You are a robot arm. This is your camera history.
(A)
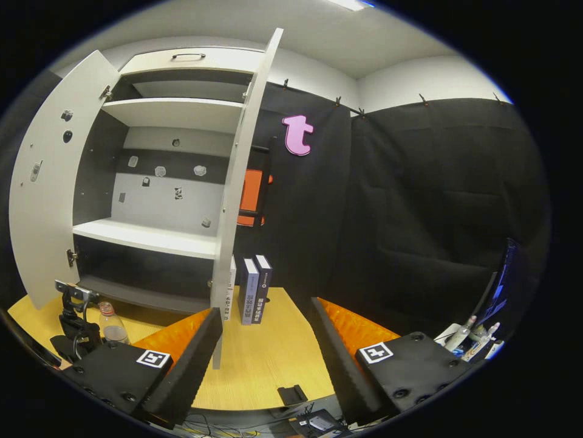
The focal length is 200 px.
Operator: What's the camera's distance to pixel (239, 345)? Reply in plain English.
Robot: Depth: 49.2 cm.
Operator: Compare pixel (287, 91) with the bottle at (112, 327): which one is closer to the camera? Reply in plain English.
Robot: The bottle at (112, 327), it seems.
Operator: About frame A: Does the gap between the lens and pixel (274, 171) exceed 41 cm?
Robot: yes
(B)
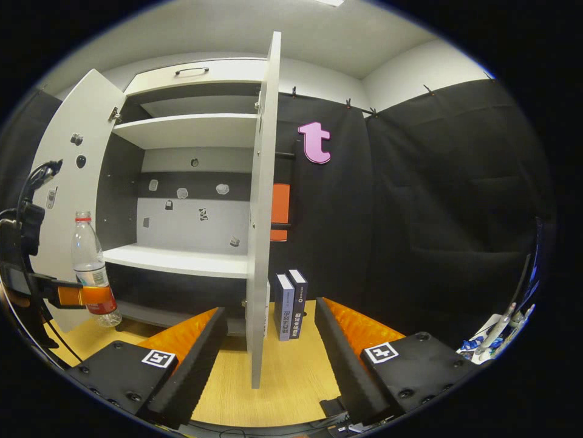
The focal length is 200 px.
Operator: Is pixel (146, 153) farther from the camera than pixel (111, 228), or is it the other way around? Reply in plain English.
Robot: Pixel (146, 153) is farther.
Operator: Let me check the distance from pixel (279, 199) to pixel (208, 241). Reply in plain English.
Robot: approx 39.1 cm
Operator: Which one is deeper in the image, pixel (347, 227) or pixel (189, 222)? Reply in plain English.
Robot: Pixel (347, 227).
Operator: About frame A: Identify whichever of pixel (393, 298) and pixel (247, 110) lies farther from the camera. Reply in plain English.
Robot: Pixel (393, 298) sits farther back.
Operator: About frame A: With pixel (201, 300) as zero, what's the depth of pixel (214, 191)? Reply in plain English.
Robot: by 17.3 cm
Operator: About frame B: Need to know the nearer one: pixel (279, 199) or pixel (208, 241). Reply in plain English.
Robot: Pixel (208, 241) is the nearer one.
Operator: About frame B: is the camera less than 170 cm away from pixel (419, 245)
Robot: yes
